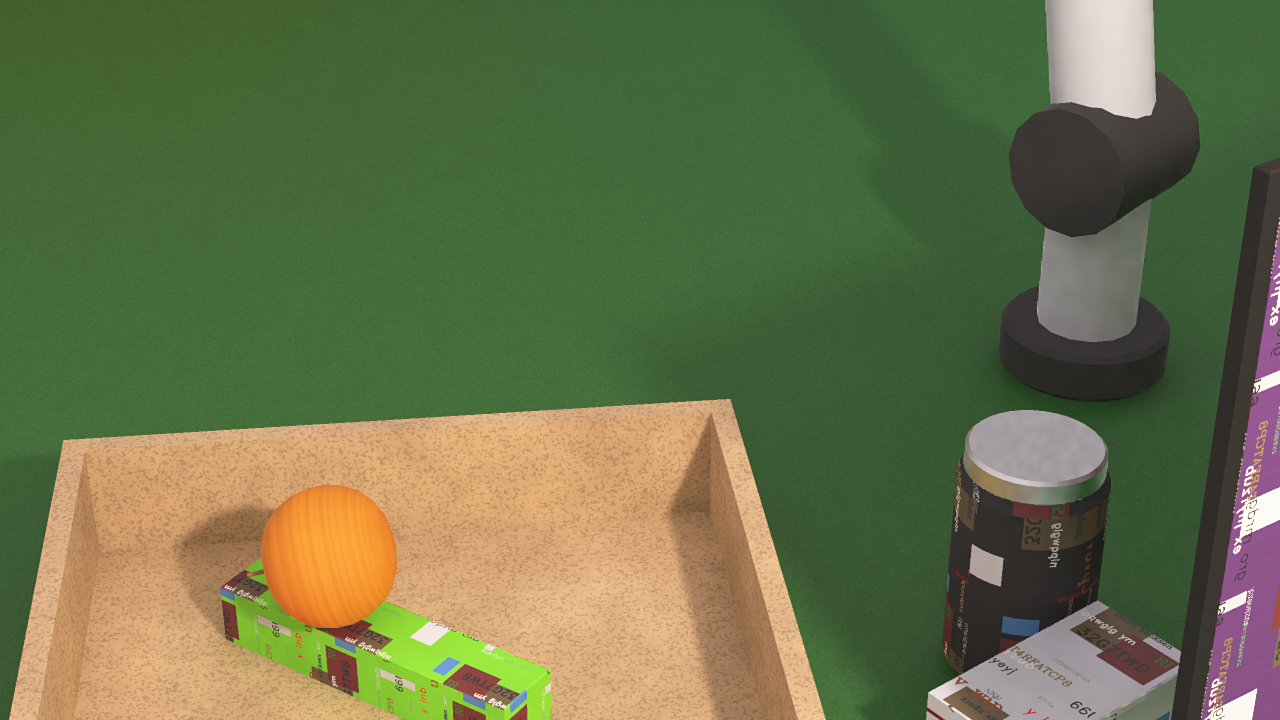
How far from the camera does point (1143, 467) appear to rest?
1448 mm

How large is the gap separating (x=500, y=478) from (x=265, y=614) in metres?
0.183

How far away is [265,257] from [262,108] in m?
0.283

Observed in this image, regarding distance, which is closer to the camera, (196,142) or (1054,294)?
(1054,294)

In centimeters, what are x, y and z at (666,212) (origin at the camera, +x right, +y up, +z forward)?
(2.1, 11.6, 176.9)

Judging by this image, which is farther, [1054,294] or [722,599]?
[1054,294]

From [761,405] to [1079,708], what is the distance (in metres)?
0.434

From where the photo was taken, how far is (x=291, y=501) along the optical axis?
120.9 centimetres

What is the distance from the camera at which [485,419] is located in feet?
4.448

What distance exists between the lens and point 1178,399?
1521mm

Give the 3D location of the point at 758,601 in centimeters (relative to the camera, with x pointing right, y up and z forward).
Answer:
(6.4, -13.1, 121.7)

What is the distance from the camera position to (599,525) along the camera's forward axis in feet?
4.546

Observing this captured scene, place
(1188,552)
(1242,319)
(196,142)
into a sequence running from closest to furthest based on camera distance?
1. (1242,319)
2. (1188,552)
3. (196,142)

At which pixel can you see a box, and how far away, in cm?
(390, 659), 120.8 cm

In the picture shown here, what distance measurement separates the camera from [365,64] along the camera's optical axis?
203.0 cm

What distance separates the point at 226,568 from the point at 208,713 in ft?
0.449

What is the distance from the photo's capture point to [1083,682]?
1148mm

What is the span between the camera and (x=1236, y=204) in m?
1.781
